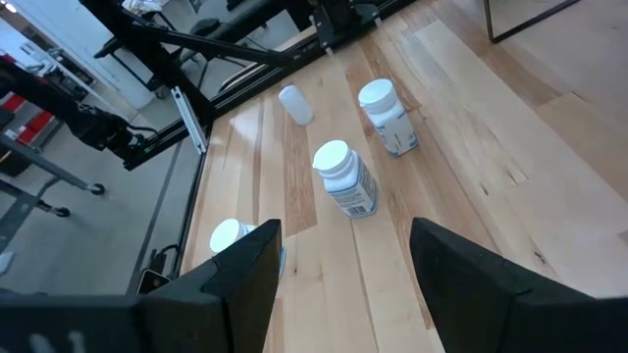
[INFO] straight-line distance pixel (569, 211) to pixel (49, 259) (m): 3.84
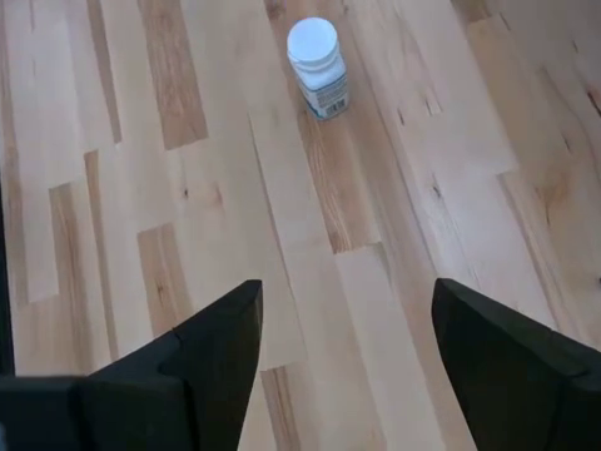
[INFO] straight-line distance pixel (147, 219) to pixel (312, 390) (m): 0.22
